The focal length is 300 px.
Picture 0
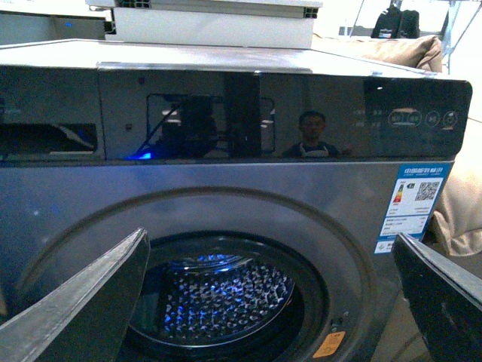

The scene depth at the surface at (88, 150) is 27.2 cm.
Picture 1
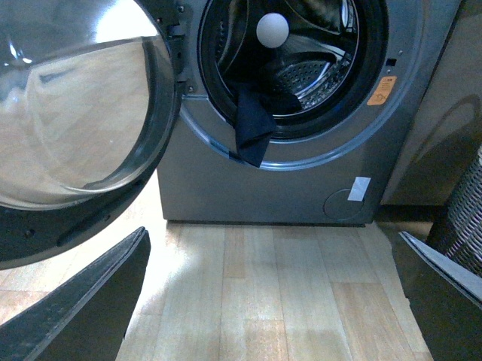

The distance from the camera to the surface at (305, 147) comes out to 74.9 cm.
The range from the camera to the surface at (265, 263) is 80.4 cm.
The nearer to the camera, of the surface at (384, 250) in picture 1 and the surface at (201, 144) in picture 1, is the surface at (201, 144) in picture 1.
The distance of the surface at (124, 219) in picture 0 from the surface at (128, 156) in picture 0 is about 7.1 cm.
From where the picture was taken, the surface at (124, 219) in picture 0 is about 31.2 cm away.
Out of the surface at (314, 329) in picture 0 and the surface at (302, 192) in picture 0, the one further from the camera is the surface at (314, 329) in picture 0.
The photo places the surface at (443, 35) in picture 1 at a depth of 58.3 cm.
